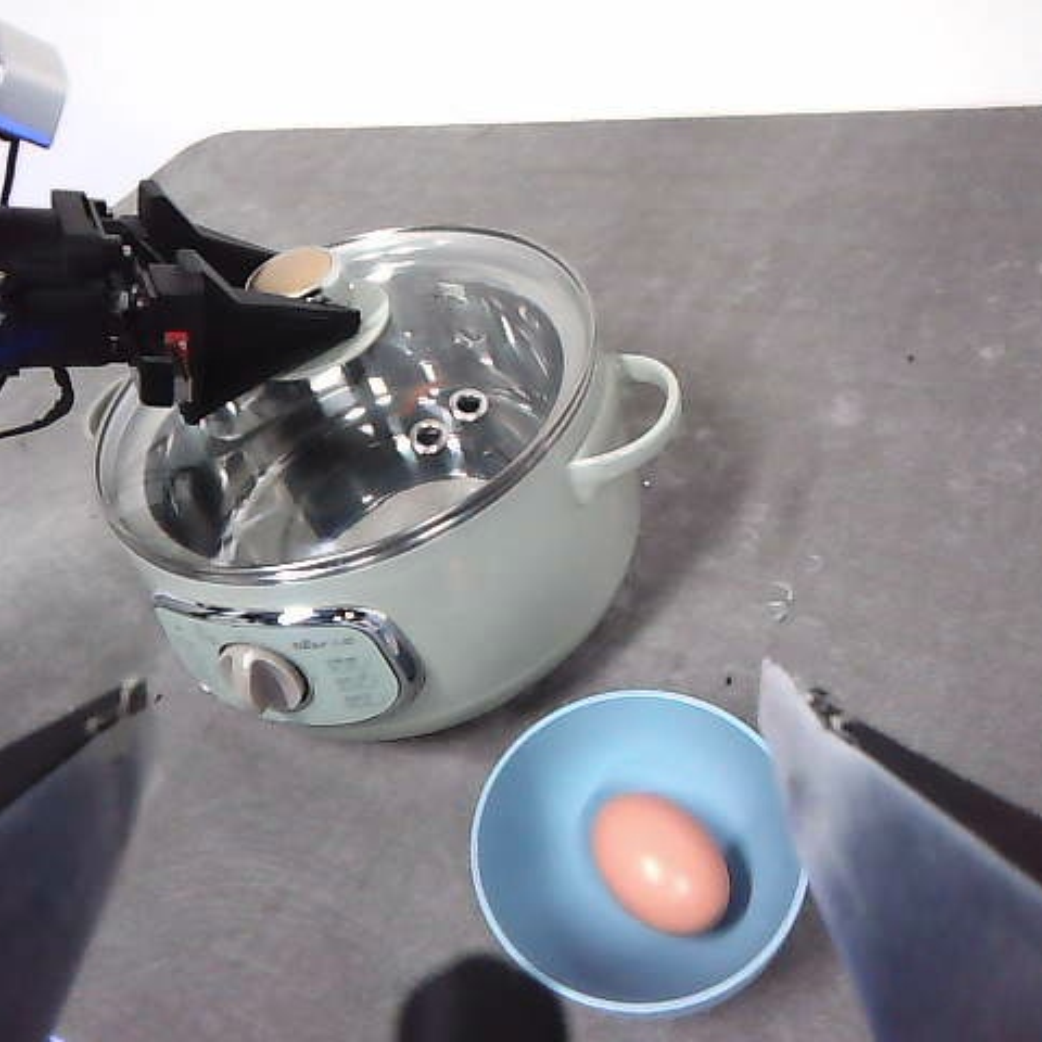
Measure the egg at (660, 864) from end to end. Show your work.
Physical span ≈ 5.8 cm
Opposite edges: (602, 806), (717, 921)
Span in the image = √((717 − 602)² + (921 − 806)²) = 163 px
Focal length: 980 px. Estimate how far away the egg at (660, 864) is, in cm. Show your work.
Distance = focal length × physical span ÷ span in the image = 980 × 5.8 ÷ 163 = 34.9 cm
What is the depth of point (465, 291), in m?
0.497
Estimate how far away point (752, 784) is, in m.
0.370
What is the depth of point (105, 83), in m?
1.060
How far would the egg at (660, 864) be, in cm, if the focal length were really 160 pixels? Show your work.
Distance = focal length × physical span ÷ span in the image = 160 × 5.8 ÷ 163 = 5.7 cm
